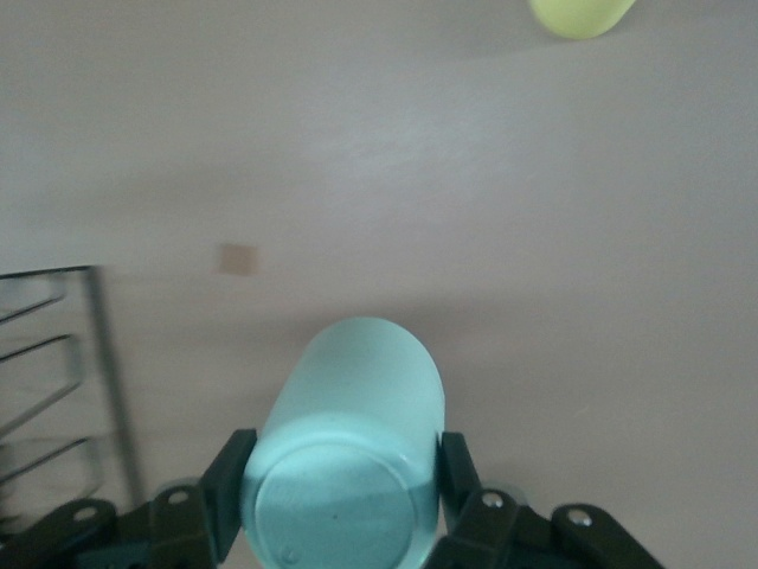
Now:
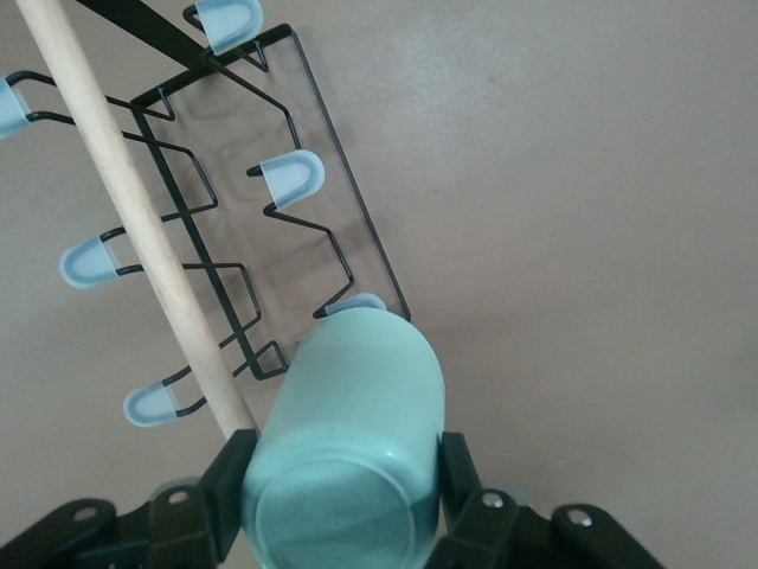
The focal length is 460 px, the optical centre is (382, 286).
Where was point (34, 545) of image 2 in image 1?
on the gripper
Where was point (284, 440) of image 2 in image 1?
moved
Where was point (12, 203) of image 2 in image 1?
out of view
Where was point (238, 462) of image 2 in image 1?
on the gripper
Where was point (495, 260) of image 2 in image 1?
hidden
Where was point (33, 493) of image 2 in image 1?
out of view
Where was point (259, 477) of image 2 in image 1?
moved
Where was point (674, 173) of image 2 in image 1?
hidden
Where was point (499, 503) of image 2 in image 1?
on the gripper
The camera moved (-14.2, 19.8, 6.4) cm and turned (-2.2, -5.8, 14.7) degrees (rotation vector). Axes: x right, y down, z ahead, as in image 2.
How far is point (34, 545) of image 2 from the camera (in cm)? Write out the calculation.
Same point in image 1: it moves with the camera, so can't triangulate
Depth by eye ≈ 9.3 cm
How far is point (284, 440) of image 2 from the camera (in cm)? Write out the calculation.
Same point in image 1: it moved, so can't triangulate
Depth by eye ≈ 12.8 cm
